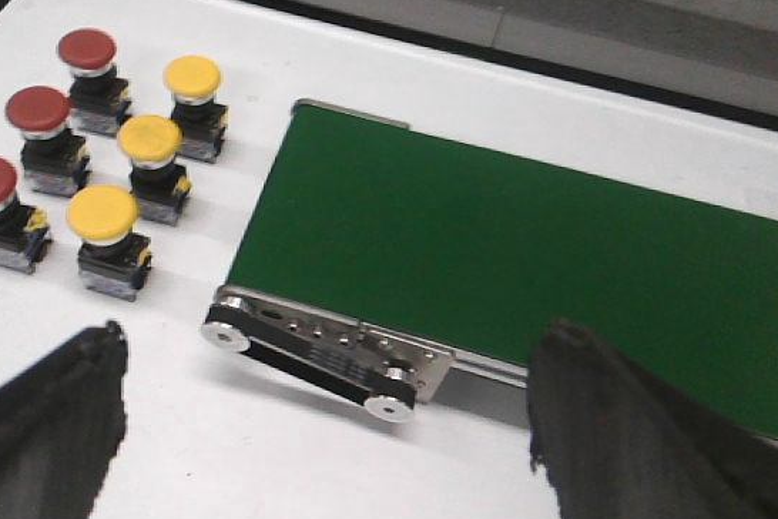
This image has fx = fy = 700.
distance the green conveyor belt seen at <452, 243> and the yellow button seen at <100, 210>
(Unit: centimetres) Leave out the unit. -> 20.1
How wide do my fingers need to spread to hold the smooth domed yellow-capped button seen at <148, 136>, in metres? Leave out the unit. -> 0.038
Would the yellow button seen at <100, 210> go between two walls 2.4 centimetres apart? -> nope
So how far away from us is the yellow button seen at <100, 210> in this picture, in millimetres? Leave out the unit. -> 391
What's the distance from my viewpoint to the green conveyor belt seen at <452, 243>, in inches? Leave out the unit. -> 16.1
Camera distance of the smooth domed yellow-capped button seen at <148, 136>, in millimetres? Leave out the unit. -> 429
